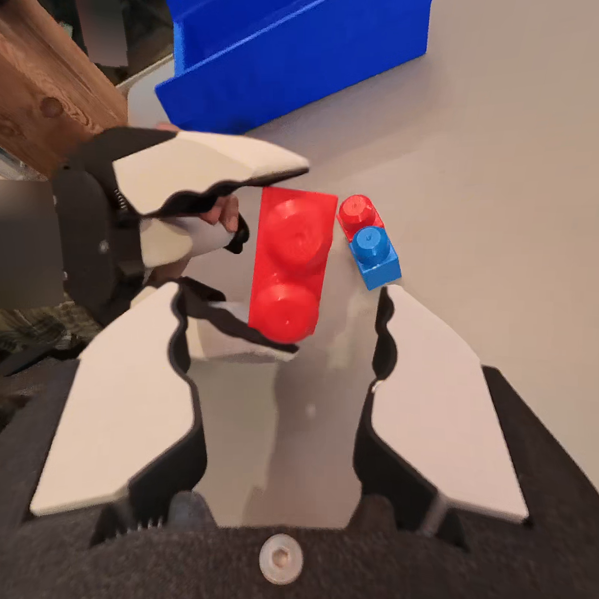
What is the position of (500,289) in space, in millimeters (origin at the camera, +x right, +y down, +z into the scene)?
(157, -8, 289)

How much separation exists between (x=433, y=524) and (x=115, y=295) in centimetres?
17.9

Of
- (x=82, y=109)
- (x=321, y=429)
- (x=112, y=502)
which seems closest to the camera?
(x=112, y=502)

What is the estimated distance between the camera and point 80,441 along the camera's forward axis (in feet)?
0.217

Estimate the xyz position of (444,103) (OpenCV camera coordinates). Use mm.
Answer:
(141, -192, 365)

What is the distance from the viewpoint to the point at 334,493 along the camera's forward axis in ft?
0.907

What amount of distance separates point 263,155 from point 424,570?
132 mm

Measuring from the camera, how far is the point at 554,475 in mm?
66

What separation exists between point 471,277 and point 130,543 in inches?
11.98

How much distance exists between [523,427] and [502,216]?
0.281 metres

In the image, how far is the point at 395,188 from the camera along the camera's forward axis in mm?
351

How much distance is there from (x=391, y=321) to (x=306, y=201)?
0.183 feet

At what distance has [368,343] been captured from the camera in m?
0.308

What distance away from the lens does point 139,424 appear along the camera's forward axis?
7.0 centimetres

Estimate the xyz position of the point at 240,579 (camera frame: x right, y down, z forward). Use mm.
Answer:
(-8, 37, 46)

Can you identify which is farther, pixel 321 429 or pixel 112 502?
pixel 321 429

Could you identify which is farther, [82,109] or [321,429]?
[82,109]

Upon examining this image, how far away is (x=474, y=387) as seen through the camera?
0.274 feet

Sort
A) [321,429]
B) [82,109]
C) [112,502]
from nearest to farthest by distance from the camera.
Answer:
[112,502] < [321,429] < [82,109]

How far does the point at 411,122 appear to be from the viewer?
37.1 centimetres

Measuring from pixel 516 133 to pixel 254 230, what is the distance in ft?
0.844

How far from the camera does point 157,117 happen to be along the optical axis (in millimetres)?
520
